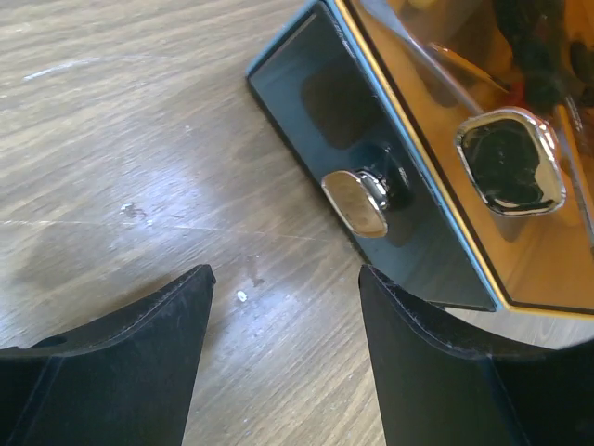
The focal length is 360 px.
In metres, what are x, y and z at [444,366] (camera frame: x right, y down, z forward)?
(0.025, 0.024, 0.063)

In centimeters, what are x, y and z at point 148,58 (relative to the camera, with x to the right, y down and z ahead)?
(-7.1, -7.9, 16.8)

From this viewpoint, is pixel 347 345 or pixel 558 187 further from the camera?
pixel 347 345

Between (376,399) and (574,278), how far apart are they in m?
0.138

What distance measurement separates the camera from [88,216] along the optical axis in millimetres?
150

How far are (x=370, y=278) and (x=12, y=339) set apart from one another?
134 millimetres

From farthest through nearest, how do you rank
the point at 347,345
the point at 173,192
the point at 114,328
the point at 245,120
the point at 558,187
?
the point at 347,345, the point at 245,120, the point at 173,192, the point at 558,187, the point at 114,328

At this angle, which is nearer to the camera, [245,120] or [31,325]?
[31,325]

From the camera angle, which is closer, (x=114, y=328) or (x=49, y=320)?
(x=114, y=328)

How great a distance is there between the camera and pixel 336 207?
0.602ft

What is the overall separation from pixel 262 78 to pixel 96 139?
8.0cm

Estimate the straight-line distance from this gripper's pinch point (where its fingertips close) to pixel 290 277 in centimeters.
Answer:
5.2

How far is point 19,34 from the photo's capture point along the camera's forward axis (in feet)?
0.467

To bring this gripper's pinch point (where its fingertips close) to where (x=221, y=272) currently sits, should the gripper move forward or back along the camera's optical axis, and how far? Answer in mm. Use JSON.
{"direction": "forward", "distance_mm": 30}

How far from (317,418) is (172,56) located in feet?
0.671

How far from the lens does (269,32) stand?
206 millimetres

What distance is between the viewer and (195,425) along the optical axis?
166 mm

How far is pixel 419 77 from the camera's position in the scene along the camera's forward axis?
13.9cm

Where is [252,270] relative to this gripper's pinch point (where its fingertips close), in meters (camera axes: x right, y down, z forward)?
(-0.018, 0.004, 0.039)

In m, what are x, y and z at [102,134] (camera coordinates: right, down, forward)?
(-0.085, -0.040, 0.155)

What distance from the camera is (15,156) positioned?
13.8cm

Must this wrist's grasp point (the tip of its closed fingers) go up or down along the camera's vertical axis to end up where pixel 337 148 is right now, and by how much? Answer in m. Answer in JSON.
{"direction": "up", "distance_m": 0.057}

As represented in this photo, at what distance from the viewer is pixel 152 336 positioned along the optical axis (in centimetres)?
9.0

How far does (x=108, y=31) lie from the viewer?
160 millimetres

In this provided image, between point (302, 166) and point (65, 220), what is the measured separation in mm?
120

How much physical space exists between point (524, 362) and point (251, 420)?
0.169m

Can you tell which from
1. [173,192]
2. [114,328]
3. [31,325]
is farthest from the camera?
[173,192]
